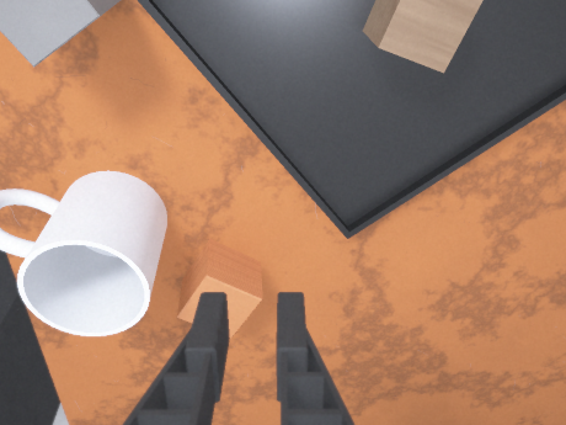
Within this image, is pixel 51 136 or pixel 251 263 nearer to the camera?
pixel 51 136

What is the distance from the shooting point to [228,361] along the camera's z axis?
16.81 inches

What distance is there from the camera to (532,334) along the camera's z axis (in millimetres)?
436

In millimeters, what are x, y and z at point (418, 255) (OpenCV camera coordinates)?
(107, 34, 378)

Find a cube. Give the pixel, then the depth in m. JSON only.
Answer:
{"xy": [422, 20], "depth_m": 0.242}

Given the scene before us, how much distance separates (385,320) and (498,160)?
163 millimetres

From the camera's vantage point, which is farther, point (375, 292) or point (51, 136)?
point (375, 292)

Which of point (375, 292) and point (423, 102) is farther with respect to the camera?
point (375, 292)

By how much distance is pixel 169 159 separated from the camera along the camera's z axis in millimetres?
318

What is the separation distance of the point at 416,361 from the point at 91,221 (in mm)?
320

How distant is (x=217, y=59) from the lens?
28.3 centimetres

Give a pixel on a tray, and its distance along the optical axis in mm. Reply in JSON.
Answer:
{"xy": [369, 97], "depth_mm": 303}

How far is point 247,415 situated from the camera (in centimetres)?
47.1

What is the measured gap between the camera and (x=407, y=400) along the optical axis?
476 mm

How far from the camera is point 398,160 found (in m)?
0.33

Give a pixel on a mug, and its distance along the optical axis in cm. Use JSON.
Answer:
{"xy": [84, 272], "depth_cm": 32.7}

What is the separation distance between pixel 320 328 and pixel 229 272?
0.392ft

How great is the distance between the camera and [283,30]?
277 millimetres

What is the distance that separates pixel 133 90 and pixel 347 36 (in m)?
0.13

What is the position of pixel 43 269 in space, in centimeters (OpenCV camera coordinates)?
(-14.7, 3.5, 29.4)
